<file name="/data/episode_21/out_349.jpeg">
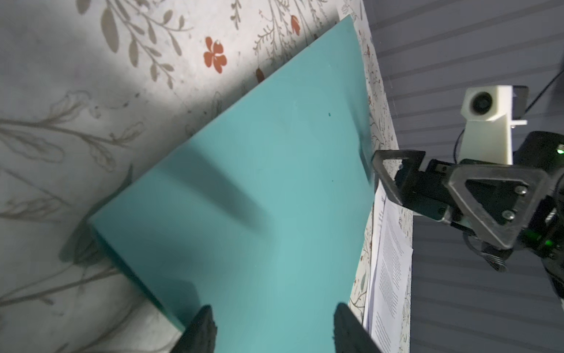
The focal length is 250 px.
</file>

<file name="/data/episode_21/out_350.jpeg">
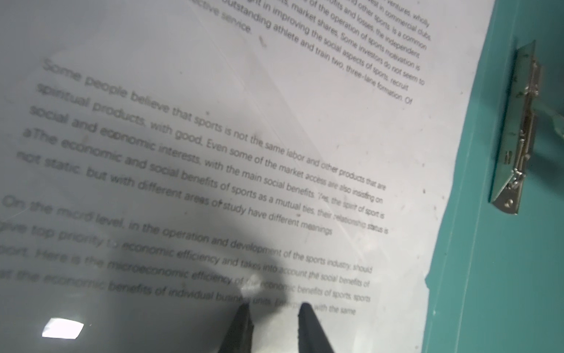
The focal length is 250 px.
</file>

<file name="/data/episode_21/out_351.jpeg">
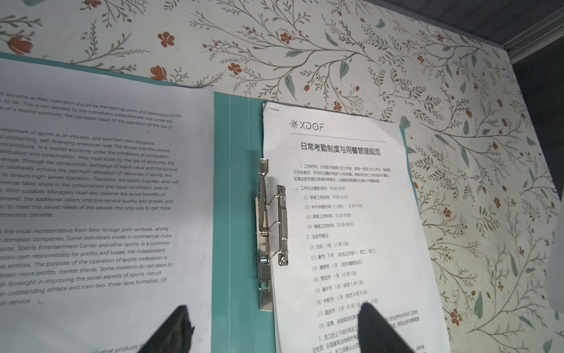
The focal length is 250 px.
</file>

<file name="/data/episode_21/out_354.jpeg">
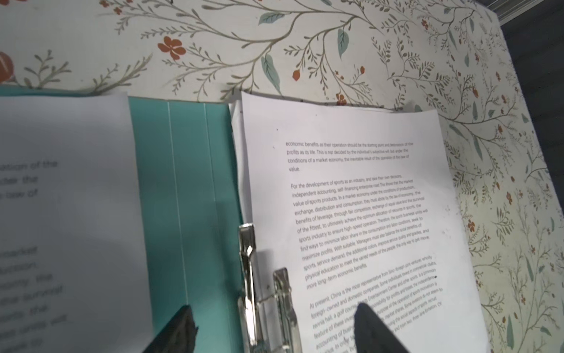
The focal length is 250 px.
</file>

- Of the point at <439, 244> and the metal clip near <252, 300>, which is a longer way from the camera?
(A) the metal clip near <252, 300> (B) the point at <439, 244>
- B
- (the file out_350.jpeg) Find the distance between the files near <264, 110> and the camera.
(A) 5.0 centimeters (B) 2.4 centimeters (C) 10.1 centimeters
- C
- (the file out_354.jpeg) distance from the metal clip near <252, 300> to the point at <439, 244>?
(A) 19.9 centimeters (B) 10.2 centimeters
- A
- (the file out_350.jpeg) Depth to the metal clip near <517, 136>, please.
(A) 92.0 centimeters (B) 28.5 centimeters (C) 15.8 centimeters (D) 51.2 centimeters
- C
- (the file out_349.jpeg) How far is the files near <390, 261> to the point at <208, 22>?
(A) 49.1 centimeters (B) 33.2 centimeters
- A
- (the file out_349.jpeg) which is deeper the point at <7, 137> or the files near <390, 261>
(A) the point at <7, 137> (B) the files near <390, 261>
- B
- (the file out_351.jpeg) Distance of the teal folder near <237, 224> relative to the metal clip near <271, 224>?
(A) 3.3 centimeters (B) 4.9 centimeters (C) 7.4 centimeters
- A
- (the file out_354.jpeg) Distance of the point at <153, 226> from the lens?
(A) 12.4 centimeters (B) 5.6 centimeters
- A
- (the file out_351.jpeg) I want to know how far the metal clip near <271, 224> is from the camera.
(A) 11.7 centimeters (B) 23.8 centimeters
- B
